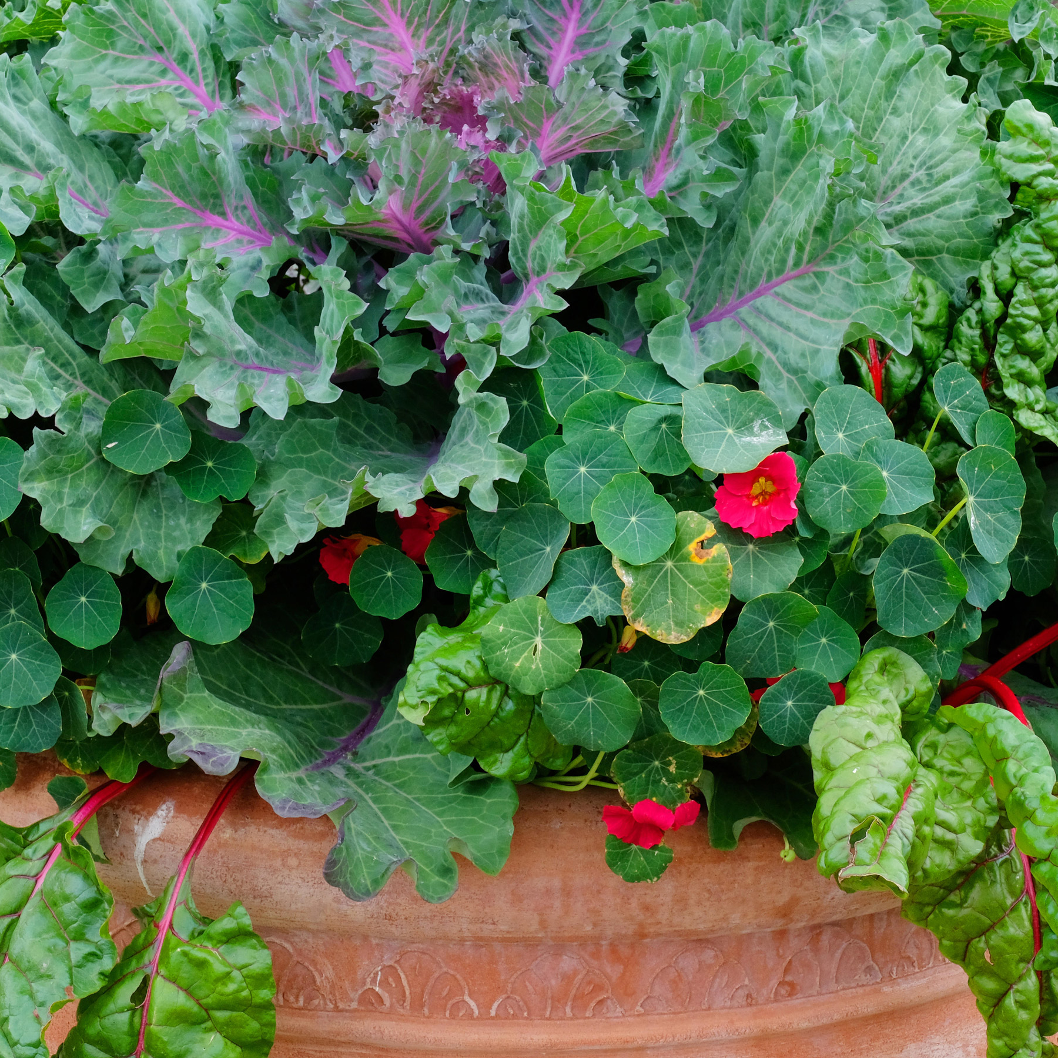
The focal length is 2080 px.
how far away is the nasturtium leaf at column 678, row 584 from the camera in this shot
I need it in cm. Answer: 97.4 centimetres
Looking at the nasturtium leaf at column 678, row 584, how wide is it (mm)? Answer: 60 millimetres
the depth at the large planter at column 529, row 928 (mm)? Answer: 1040 millimetres
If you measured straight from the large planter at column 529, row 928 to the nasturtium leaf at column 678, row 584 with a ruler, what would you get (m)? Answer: 0.199 metres
